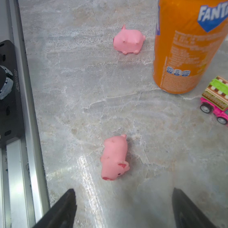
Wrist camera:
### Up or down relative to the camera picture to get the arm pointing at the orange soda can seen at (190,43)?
Up.

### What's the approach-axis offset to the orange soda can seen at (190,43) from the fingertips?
Around 0.066 m.

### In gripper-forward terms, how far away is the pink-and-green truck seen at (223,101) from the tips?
Around 0.077 m.

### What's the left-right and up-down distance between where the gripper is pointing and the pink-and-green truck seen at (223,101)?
0.110 m to the right, then 0.037 m up.

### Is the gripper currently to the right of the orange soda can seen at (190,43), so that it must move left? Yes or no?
No.

